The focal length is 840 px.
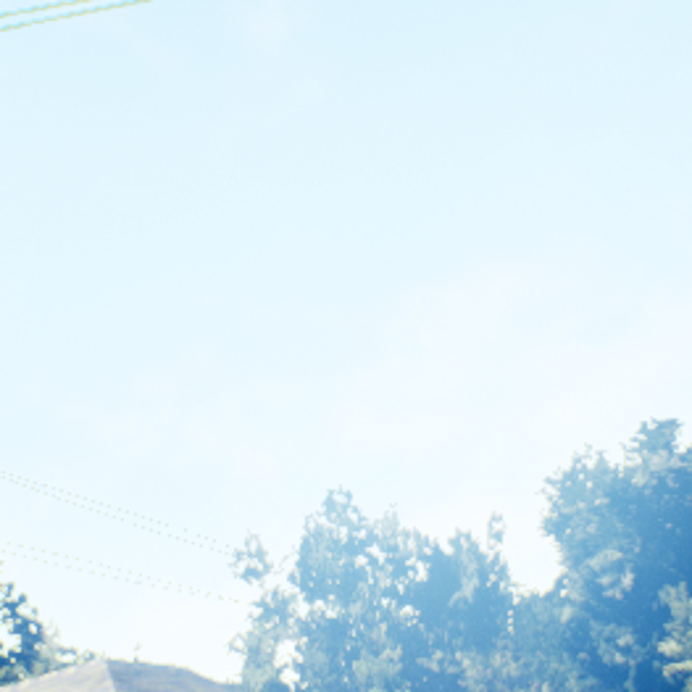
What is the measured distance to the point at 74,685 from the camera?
28630 mm

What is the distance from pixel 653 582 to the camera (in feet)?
174

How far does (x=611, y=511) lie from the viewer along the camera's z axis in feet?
173

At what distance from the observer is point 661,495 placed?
57.4 meters

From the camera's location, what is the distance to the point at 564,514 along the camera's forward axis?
197ft

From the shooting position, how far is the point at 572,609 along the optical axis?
52.7 m

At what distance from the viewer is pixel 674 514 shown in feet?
186

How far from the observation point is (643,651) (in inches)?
1935

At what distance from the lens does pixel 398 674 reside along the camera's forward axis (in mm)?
71237

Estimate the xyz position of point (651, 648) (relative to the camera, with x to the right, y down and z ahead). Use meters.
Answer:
(19.03, 19.14, 50.53)
